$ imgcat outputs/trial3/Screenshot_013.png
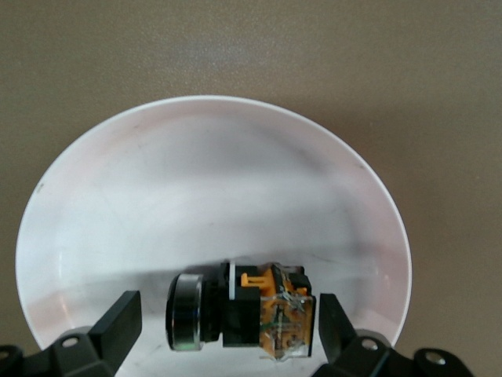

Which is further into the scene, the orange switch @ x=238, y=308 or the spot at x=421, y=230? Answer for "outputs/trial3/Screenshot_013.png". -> spot at x=421, y=230
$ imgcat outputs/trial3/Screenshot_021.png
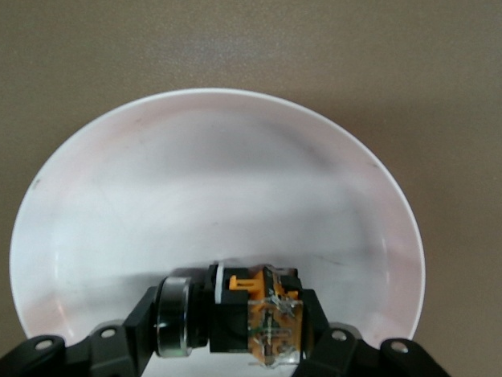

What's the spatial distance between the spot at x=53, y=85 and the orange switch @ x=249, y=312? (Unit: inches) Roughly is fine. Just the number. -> 5
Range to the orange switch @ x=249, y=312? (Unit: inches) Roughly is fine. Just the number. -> 5
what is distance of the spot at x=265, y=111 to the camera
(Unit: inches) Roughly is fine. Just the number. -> 5
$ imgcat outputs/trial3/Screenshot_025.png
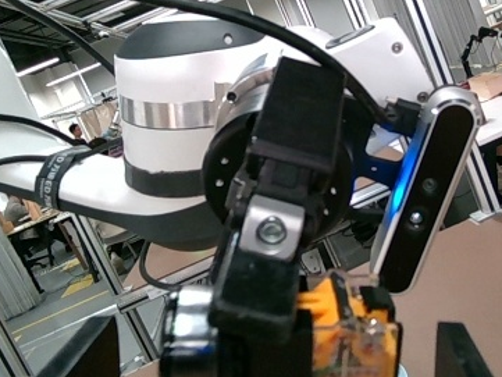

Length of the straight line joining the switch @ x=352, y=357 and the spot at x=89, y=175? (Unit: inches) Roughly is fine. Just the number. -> 11
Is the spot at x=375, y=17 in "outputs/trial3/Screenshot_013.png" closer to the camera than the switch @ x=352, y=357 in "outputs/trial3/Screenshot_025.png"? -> yes
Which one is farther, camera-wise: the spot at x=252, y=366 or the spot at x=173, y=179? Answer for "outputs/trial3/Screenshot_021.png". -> spot at x=252, y=366
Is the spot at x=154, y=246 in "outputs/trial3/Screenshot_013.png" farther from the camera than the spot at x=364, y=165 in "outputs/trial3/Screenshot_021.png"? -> yes
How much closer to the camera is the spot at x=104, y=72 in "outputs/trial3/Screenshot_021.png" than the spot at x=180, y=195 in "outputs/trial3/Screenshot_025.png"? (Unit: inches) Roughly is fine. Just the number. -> 10
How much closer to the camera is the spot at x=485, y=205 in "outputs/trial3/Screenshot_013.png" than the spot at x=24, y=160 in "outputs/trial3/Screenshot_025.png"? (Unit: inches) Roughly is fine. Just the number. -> 11
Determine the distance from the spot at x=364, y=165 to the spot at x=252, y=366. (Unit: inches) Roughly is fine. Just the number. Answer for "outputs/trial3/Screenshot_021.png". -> 5
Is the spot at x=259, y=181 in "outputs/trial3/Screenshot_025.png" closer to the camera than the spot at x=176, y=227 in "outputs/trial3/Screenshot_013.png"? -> no
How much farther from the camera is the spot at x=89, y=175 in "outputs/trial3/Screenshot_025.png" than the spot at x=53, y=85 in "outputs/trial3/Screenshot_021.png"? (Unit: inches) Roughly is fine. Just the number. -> 11
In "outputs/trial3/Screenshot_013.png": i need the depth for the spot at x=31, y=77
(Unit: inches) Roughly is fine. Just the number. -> 5
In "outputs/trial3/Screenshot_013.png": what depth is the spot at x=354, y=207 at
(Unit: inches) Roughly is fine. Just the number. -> 6
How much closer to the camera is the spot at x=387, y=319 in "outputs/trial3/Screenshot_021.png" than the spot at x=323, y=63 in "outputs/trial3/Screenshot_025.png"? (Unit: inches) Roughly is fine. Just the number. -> 3
